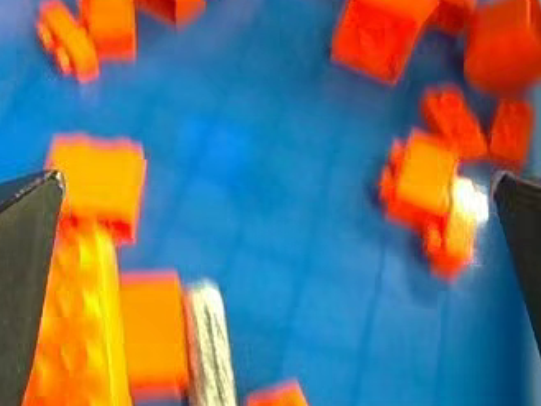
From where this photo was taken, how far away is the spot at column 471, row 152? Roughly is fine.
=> Looks like 25cm.
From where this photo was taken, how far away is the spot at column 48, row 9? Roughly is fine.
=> Looks like 24cm.
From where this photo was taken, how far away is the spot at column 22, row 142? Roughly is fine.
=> Looks like 22cm.
